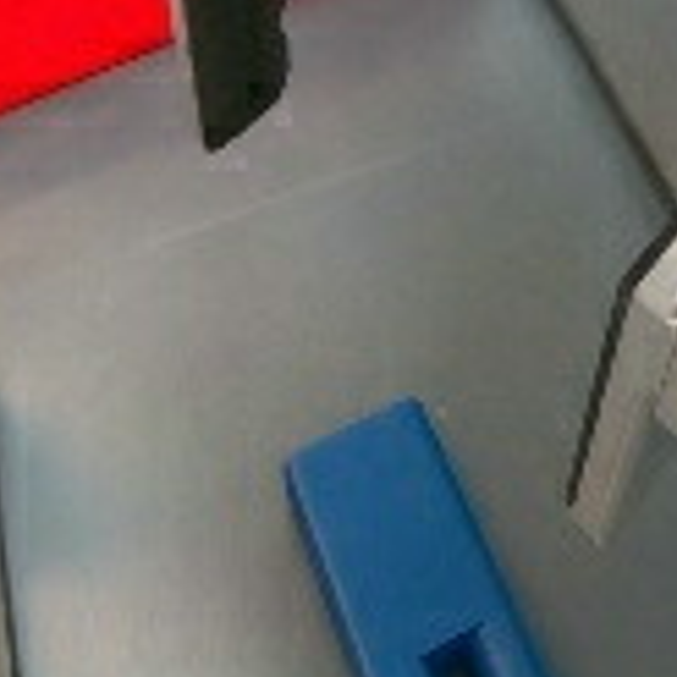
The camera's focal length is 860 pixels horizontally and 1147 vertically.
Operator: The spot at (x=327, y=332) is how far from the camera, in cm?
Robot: 25.1 centimeters
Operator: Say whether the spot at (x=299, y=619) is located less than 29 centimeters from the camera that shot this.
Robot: yep
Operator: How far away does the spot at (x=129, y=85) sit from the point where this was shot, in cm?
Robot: 30.8 centimeters
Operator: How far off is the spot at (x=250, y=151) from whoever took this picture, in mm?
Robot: 290 millimeters
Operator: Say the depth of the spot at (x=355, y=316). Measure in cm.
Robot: 25.4 centimeters
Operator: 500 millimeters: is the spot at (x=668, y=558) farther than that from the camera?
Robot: nope
